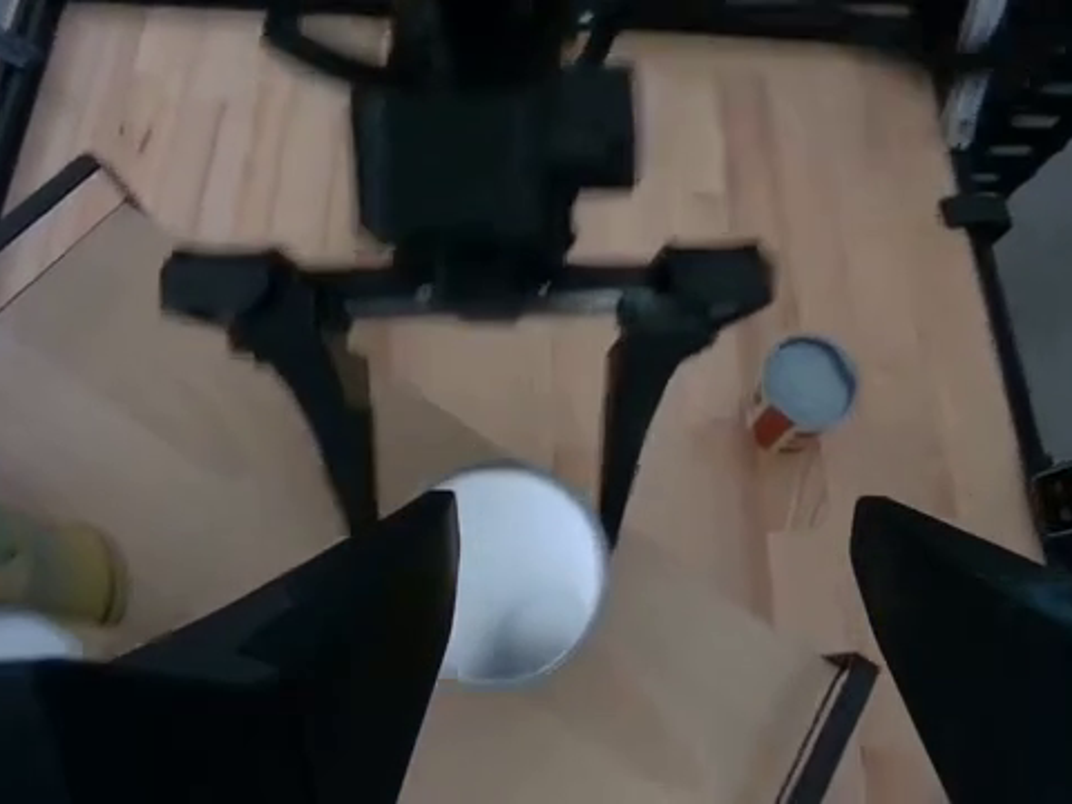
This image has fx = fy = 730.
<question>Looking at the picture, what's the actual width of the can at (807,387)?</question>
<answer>Roughly 2.3 inches</answer>
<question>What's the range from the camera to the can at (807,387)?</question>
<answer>Roughly 18.3 inches</answer>
